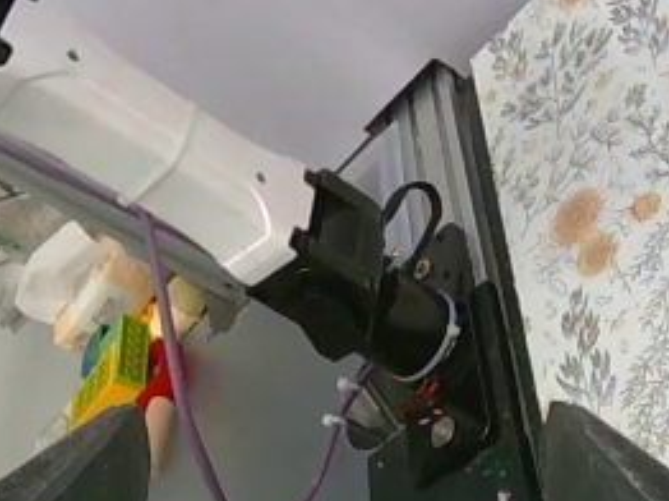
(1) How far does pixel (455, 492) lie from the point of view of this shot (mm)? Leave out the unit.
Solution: 584
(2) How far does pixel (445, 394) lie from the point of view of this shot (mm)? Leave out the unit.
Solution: 625
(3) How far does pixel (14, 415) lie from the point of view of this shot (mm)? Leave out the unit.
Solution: 2731
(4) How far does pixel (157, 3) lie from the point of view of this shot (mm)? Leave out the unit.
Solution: 846
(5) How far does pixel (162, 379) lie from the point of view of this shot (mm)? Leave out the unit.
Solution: 997
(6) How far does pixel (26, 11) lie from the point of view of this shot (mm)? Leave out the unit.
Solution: 507
